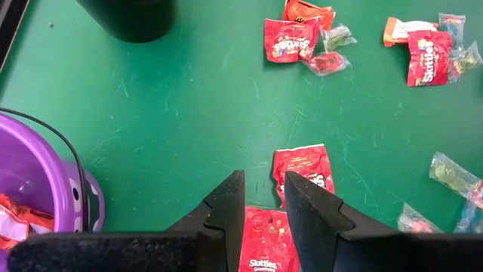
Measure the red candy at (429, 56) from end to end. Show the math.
True span ≈ 7.8 cm
Endpoints: (428, 84), (430, 31)
Span in pixels = √((430 − 428)² + (84 − 31)²) = 53 px
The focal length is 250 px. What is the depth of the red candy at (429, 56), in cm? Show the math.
Distance = focal length × true span / span in pixels = 250 × 7.8 / 53 = 36.8 cm
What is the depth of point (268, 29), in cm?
34.5
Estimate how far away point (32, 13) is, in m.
0.317
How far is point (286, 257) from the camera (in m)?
0.286
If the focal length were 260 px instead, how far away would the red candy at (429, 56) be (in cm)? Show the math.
Distance = focal length × true span / span in pixels = 260 × 7.8 / 53 = 38.3 cm
